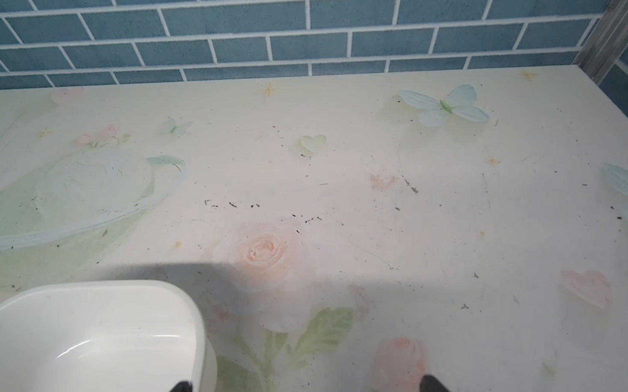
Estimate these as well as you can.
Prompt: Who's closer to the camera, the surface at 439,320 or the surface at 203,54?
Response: surface at 439,320

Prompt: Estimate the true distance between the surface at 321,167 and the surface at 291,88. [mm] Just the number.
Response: 172

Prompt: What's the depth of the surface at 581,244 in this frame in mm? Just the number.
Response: 284

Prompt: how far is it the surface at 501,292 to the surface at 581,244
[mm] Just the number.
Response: 101

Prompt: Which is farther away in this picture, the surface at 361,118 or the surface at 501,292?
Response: surface at 361,118

